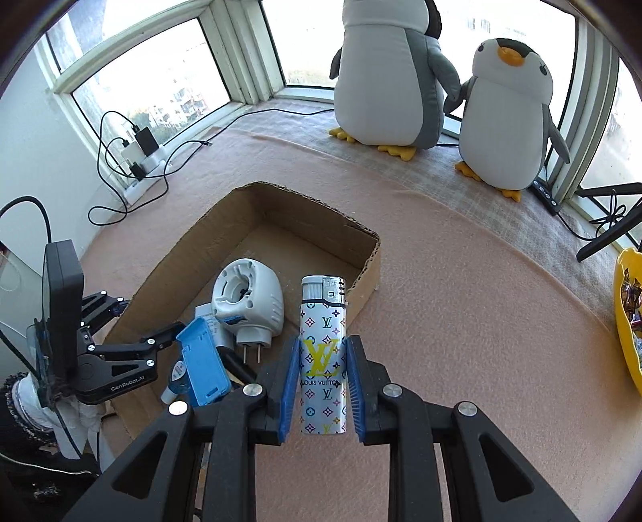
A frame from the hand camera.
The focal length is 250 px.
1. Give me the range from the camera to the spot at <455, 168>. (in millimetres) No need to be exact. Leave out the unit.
291
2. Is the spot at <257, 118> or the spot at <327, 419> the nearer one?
spot at <327, 419>
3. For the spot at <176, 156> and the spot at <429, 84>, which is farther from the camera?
spot at <176, 156>
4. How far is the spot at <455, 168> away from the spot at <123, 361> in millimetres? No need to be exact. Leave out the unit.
442
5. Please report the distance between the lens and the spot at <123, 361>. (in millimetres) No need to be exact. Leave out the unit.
147
